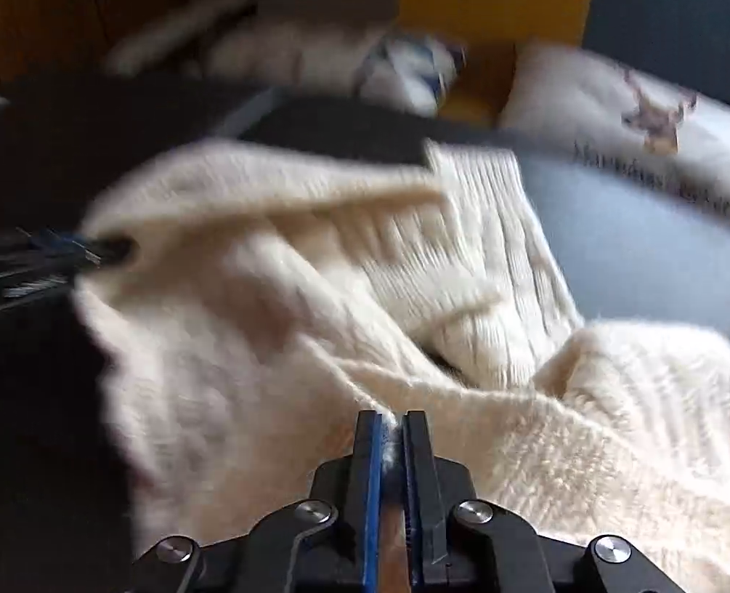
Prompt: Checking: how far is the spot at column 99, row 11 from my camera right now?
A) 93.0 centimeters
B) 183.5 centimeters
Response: A) 93.0 centimeters

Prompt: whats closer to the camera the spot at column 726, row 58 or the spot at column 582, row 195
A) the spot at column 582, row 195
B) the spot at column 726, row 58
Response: A) the spot at column 582, row 195

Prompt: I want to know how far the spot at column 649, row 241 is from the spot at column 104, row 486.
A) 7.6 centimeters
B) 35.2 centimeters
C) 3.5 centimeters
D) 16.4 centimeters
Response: B) 35.2 centimeters

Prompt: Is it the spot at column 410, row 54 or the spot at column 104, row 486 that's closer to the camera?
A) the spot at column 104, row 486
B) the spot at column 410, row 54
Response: A) the spot at column 104, row 486

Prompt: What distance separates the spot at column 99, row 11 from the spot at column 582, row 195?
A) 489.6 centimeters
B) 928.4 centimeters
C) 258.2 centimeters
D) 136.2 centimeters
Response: D) 136.2 centimeters

